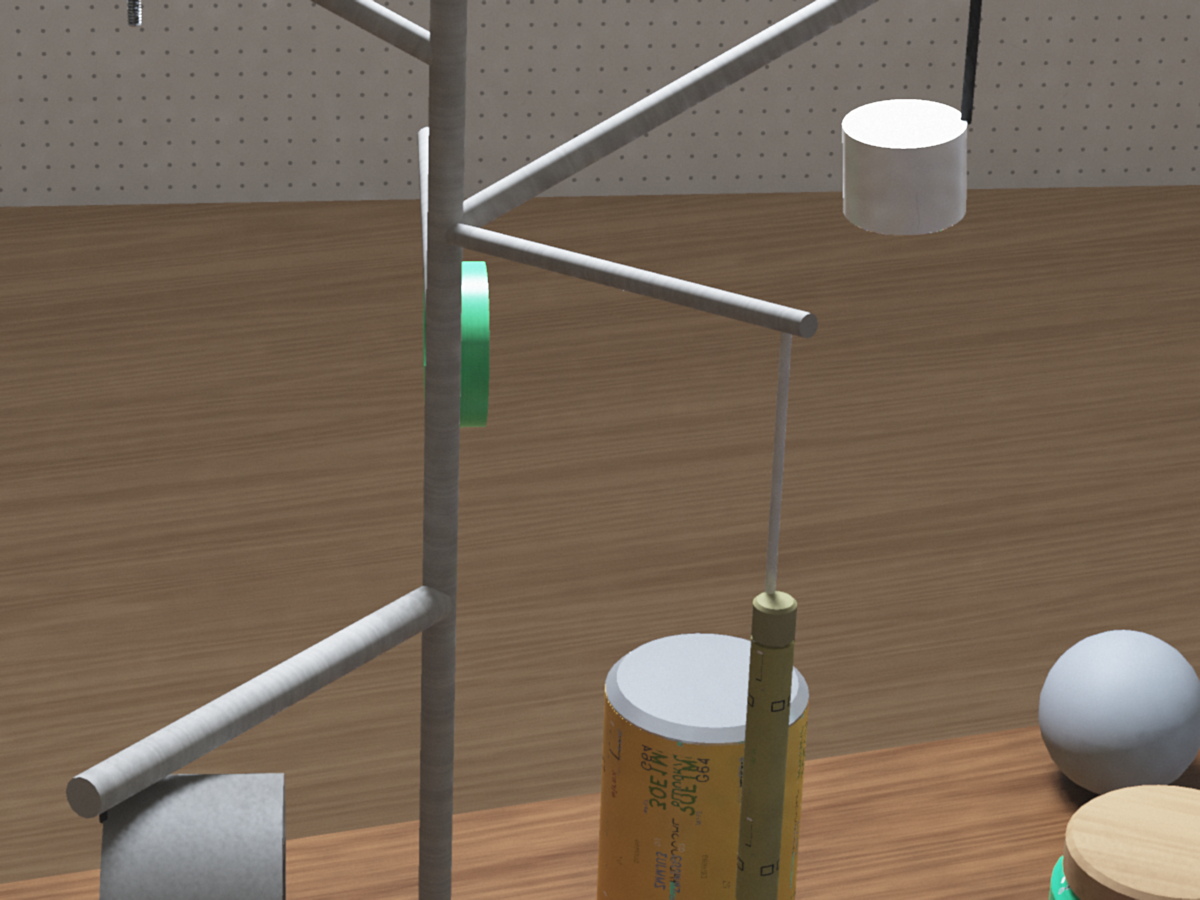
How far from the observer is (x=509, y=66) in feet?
12.261

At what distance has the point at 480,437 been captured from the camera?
331.1cm

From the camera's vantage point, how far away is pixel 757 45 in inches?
41.59

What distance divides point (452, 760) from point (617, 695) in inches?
7.18

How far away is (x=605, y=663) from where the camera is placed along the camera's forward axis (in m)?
2.959

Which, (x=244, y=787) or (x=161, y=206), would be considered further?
(x=161, y=206)

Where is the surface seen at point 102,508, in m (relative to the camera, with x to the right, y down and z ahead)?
(-0.435, 0.051, 3.165)

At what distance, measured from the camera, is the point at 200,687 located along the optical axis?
2903mm

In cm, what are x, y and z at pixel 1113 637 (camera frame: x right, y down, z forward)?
(20.4, 7.4, 143.6)

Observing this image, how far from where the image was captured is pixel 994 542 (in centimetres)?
316.5

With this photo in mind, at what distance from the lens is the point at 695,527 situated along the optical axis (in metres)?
3.171

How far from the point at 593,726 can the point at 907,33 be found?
3.815ft

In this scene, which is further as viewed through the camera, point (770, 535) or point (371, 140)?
point (371, 140)

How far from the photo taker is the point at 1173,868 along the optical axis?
1.144 m

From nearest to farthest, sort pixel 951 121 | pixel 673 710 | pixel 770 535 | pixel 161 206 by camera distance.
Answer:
pixel 770 535
pixel 951 121
pixel 673 710
pixel 161 206

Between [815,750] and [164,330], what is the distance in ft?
3.079

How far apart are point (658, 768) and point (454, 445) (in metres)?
0.252
